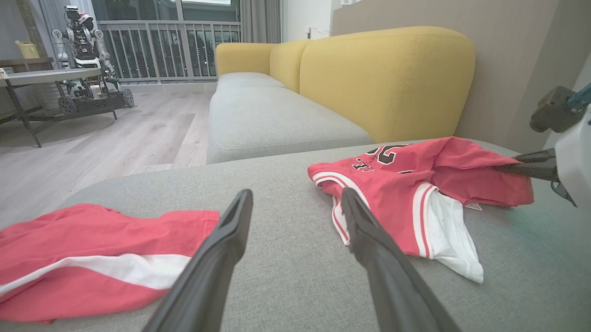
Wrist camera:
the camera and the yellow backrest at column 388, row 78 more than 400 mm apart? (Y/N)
Y

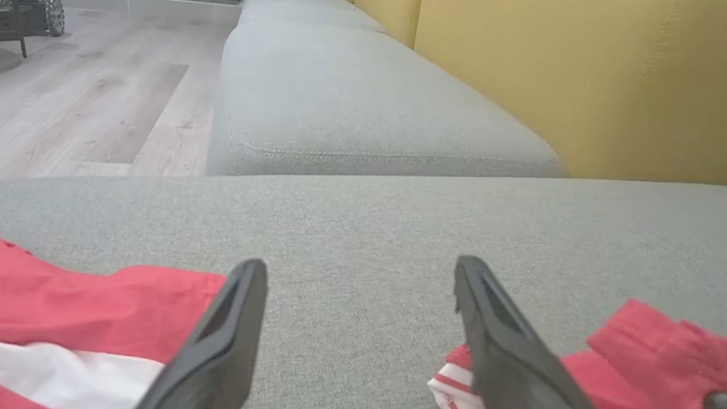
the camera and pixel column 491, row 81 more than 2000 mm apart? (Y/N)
N

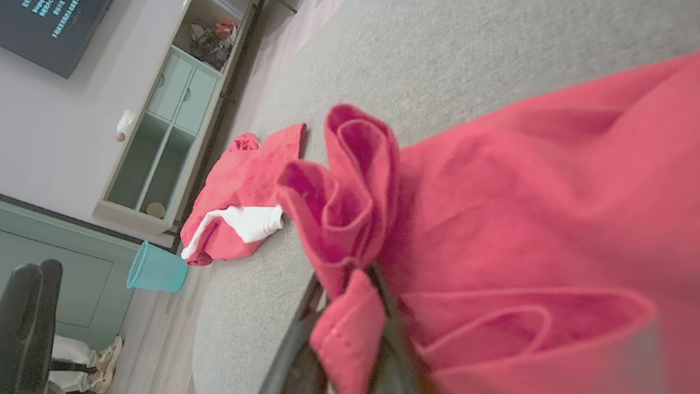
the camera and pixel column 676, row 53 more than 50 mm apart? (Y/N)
Y

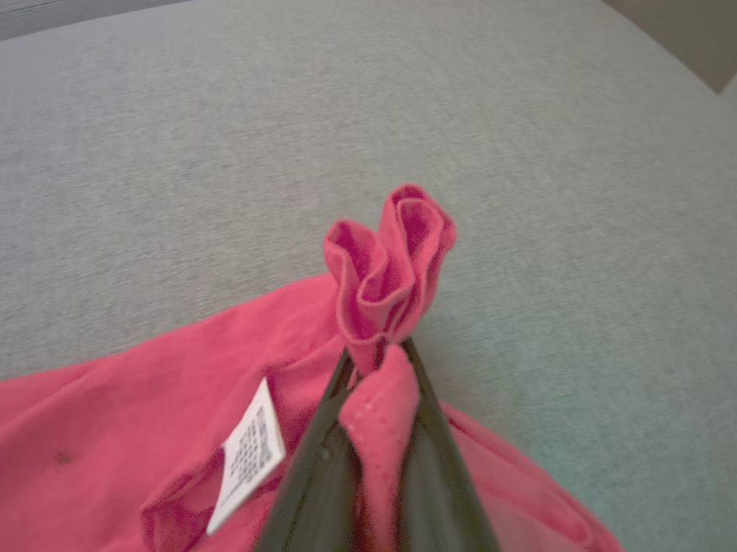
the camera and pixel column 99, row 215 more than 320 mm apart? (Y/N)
N

